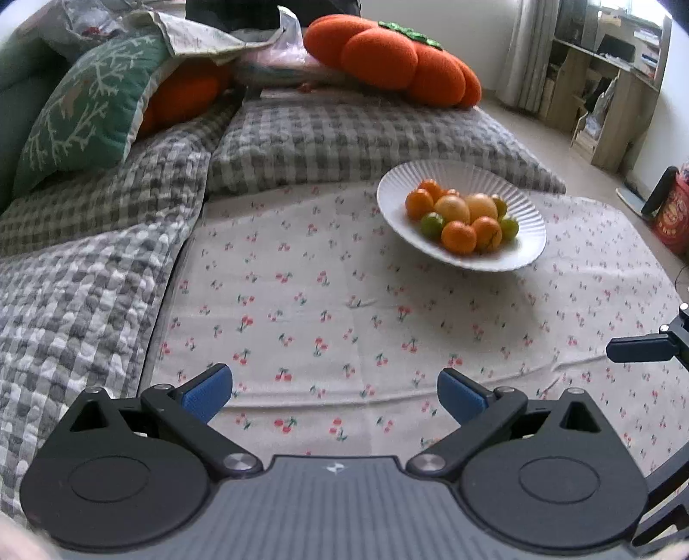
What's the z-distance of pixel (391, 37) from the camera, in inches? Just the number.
15.9

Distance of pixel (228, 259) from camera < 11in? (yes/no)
No

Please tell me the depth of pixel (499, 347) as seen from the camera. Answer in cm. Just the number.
27.9

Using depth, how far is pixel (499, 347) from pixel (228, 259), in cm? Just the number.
30.7

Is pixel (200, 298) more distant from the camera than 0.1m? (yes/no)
Yes

